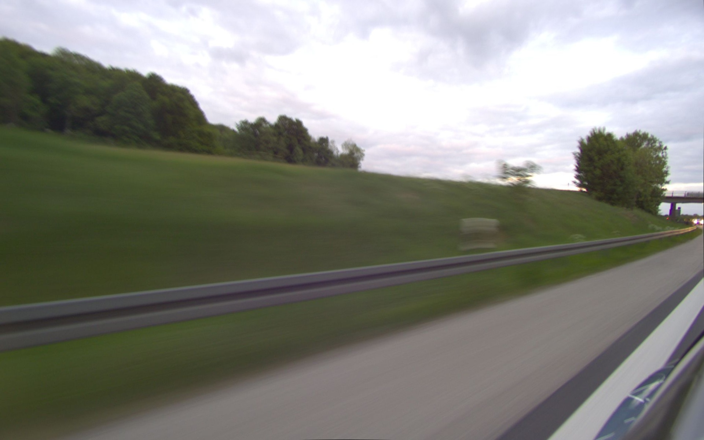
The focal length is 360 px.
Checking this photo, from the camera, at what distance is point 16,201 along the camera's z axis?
5791 millimetres

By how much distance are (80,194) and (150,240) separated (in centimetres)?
153

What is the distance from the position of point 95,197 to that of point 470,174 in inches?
679

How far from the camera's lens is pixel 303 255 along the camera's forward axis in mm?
7817

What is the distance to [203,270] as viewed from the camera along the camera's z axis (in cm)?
643

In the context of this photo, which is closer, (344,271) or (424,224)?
(344,271)

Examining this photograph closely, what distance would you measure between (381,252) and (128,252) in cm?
544

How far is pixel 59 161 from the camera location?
720 cm

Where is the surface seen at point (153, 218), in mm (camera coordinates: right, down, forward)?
(-3483, 45, 6539)

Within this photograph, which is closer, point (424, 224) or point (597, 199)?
point (424, 224)

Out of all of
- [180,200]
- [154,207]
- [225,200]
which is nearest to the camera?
[154,207]

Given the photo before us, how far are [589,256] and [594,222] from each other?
16.5 m

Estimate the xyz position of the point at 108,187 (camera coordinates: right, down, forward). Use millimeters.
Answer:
(-4507, -513, 6863)

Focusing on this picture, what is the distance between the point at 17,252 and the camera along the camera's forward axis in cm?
527

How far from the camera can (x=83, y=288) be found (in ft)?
17.3

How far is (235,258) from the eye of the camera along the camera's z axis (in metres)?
7.01

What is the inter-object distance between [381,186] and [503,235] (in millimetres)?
5287

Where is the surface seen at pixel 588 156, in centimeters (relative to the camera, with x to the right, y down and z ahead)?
(2628, -622, 3963)

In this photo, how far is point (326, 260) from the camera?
788 cm

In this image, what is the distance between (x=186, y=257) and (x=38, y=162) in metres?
3.49

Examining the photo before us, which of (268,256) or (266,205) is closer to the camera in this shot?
(268,256)

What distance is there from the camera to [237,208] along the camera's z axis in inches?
328

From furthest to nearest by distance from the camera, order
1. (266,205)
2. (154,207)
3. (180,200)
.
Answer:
1. (266,205)
2. (180,200)
3. (154,207)
